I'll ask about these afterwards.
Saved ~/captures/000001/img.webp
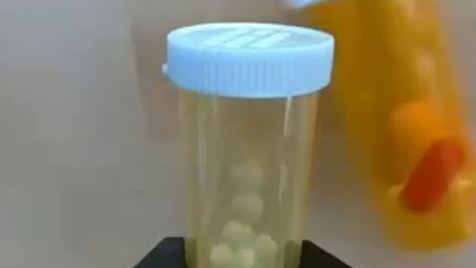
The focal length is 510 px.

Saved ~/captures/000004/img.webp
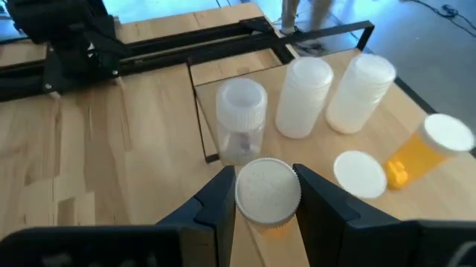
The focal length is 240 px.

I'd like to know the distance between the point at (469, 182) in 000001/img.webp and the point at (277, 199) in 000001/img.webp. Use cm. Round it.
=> They're about 5 cm apart.
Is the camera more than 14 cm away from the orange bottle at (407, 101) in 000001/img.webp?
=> no
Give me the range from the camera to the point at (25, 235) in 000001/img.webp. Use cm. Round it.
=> Depth: 16 cm.
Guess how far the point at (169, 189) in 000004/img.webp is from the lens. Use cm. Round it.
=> Its depth is about 33 cm.
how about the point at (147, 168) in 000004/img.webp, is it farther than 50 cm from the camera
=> no
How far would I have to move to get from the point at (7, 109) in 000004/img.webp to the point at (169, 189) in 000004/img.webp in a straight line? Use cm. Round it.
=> The distance is about 32 cm.
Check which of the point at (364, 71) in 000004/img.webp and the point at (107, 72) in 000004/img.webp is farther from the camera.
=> The point at (107, 72) in 000004/img.webp is further away.
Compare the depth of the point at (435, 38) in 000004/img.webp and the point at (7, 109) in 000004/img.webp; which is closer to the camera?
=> The point at (7, 109) in 000004/img.webp is closest.
